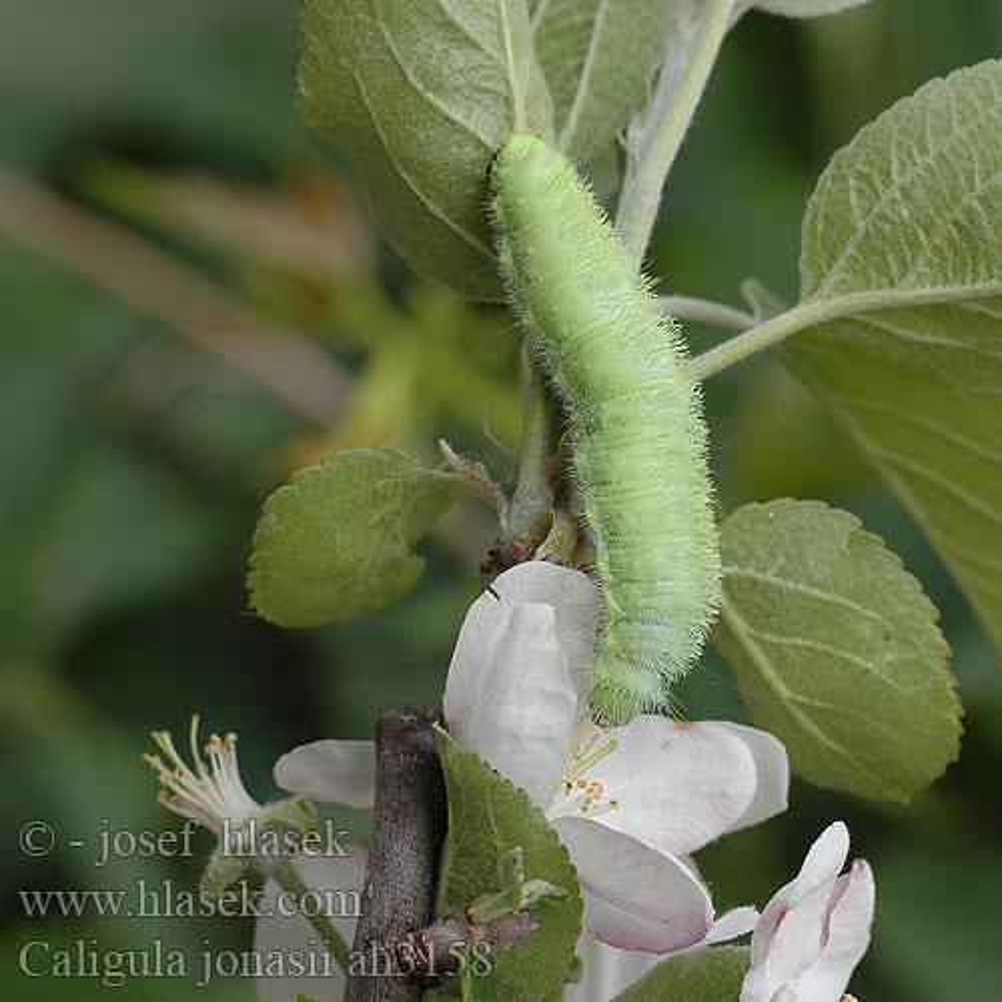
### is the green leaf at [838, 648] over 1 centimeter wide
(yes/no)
yes

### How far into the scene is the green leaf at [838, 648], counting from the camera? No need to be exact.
0.24 meters

